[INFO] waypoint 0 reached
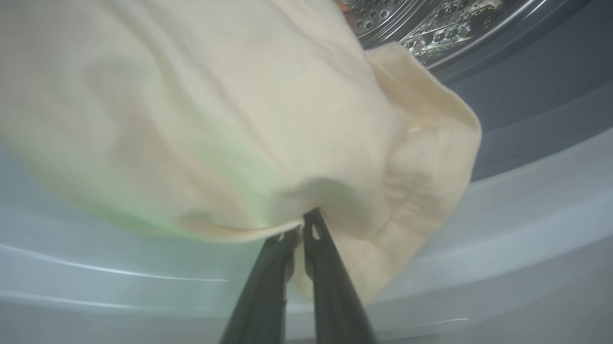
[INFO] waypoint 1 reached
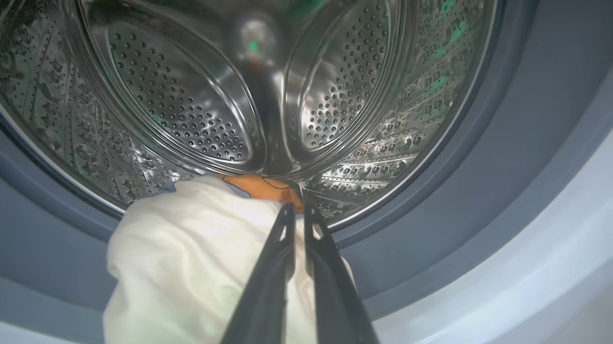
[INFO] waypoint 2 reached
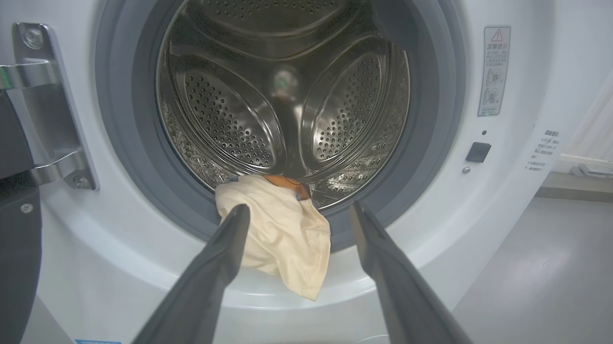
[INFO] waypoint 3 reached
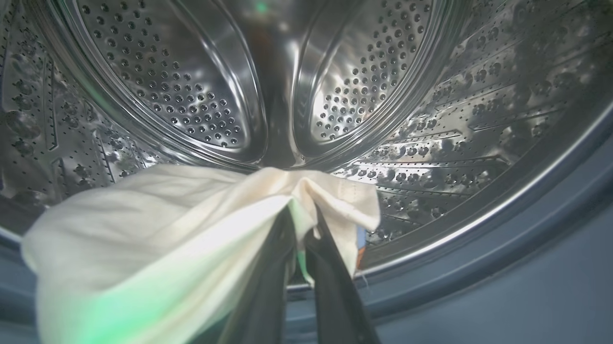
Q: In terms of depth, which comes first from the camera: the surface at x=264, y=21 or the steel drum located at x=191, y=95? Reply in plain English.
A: I'd say the surface at x=264, y=21.
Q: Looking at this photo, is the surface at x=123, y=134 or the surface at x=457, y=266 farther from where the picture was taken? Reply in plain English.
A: It would be the surface at x=123, y=134.
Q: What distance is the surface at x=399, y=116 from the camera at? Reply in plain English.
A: Roughly 38.3 centimeters.
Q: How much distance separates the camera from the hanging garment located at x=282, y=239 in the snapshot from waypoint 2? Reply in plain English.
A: That's 27.7 centimeters.
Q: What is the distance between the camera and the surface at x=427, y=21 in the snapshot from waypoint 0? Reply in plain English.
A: I'd estimate 34.3 centimeters.
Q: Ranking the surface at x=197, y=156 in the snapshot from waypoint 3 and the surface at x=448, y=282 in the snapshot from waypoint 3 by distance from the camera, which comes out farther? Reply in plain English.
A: The surface at x=197, y=156 in the snapshot from waypoint 3 is the more distant one.
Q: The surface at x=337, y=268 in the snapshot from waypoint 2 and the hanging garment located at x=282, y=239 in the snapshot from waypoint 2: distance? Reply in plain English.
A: The distance is about 10.0 centimeters.
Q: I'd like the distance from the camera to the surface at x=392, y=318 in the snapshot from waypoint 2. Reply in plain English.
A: About 6.3 centimeters from the camera.
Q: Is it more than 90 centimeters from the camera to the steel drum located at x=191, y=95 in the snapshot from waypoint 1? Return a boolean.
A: False
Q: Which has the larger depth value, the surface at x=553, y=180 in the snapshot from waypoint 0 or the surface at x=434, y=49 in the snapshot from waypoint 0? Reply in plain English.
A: The surface at x=434, y=49 in the snapshot from waypoint 0 is the farther one.
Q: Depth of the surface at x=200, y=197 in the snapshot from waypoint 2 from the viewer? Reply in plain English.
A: Its depth is about 29.7 centimeters.
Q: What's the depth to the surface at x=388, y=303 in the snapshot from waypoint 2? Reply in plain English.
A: Close to 6.7 centimeters.
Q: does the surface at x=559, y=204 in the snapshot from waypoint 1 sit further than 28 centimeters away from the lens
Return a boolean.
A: False
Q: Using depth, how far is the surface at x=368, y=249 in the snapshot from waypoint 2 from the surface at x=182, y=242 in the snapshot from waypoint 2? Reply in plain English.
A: Just about 25.7 centimeters.
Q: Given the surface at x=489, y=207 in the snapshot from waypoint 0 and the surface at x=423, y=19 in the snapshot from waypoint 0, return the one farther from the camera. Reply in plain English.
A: I think the surface at x=423, y=19 in the snapshot from waypoint 0.
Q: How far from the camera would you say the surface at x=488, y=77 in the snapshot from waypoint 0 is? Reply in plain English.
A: It's roughly 11.7 centimeters from the lens.
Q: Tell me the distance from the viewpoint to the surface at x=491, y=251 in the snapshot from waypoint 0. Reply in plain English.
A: It's roughly 14.2 centimeters from the lens.
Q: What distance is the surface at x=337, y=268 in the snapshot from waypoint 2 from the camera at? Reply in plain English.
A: 32.4 centimeters.
